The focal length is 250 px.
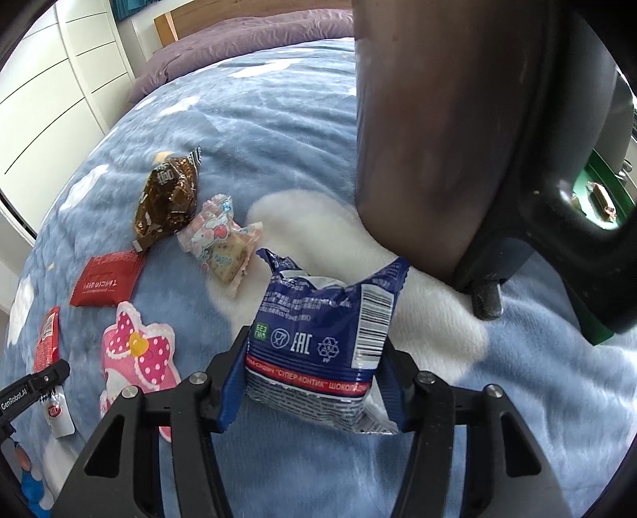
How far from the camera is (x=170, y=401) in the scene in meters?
0.066

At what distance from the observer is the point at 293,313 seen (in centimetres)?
9.0

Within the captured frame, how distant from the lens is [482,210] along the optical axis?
0.269 ft

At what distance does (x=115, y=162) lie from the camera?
0.287 m

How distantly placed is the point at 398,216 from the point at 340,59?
1.639 feet

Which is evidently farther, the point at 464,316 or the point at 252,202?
the point at 252,202

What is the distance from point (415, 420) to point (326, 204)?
0.134m

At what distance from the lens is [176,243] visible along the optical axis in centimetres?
16.2

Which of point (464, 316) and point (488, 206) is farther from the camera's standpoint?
point (464, 316)

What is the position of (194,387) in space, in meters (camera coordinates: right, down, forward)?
(-0.040, 0.041, 0.069)

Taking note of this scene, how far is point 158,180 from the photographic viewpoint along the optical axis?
0.144 m

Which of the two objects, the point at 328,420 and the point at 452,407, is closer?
the point at 452,407

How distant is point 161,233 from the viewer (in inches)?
6.23

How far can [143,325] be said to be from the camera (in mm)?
128

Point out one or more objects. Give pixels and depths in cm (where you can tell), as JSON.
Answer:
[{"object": "green container", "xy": [597, 187]}, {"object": "flat red packet", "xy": [108, 279], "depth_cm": 14.2}, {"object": "dark blue snack packet", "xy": [318, 330], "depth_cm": 8.4}, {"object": "brown foil wrapper", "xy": [167, 199]}, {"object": "pink bow-shaped packet", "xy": [135, 355], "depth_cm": 11.6}, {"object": "clear cartoon cookie bag", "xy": [218, 243]}]

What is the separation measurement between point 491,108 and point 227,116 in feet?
1.006

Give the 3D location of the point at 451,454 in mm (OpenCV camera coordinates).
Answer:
(35, 47, 41)
